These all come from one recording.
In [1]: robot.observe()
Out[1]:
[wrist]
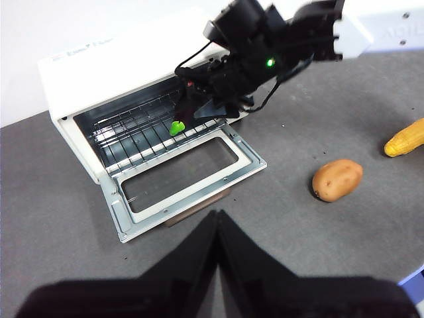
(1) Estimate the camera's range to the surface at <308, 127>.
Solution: 67.5 centimetres
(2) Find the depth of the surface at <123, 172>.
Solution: 59.4 centimetres
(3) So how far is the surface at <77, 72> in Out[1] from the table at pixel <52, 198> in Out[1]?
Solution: 26.7 centimetres
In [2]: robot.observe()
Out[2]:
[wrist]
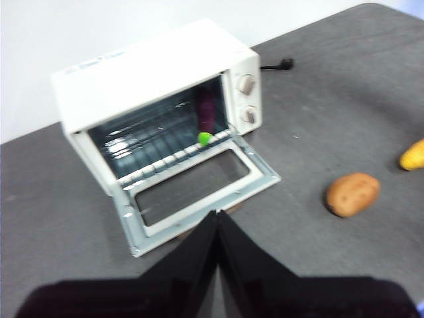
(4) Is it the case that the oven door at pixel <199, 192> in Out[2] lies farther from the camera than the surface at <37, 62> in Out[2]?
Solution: No
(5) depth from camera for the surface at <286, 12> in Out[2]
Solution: 95.4 centimetres
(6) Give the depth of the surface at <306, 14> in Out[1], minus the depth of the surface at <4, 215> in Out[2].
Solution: -29.0 centimetres
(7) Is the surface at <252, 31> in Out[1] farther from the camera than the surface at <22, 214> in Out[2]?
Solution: No
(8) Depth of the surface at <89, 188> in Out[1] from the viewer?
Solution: 63.3 centimetres
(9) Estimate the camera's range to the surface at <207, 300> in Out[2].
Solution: 9.9 centimetres
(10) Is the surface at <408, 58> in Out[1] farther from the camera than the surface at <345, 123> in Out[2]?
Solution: Yes
